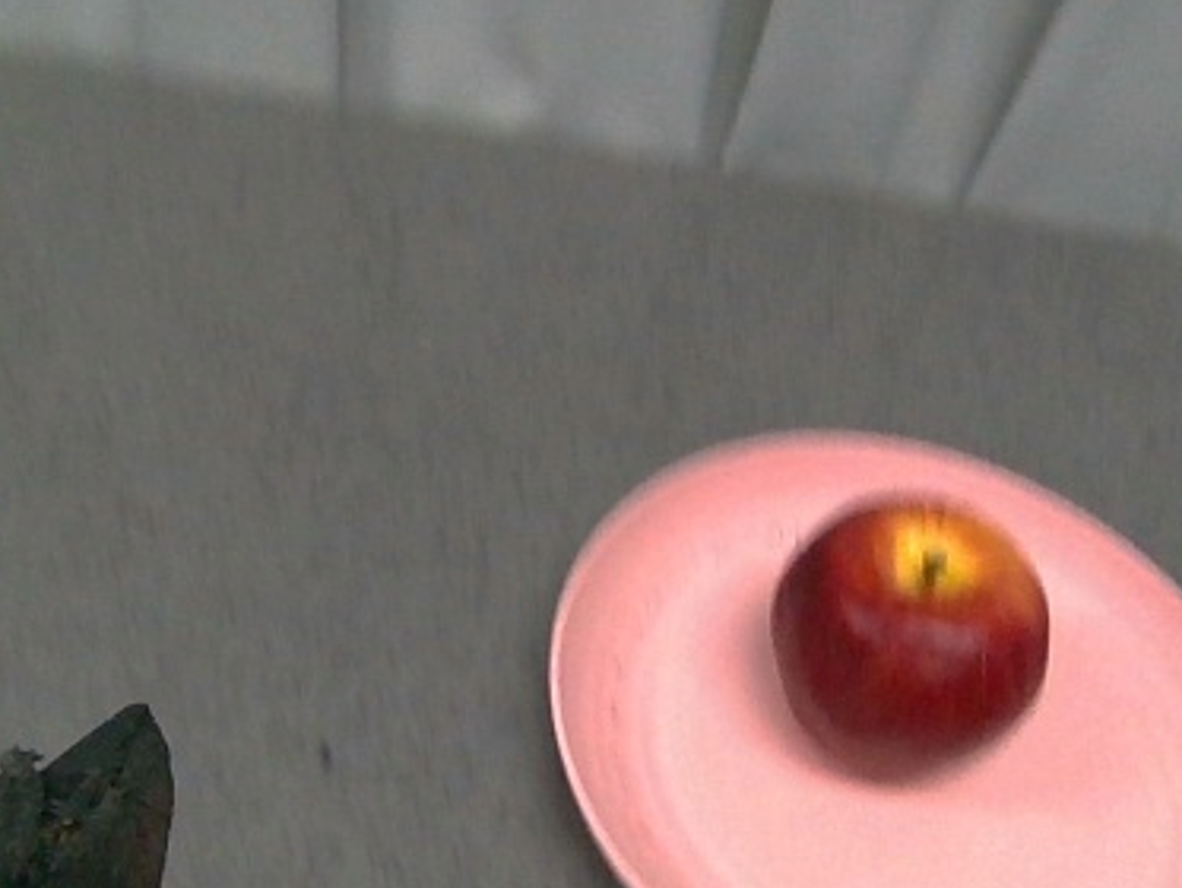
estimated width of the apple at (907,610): 8cm
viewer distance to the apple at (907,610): 34cm
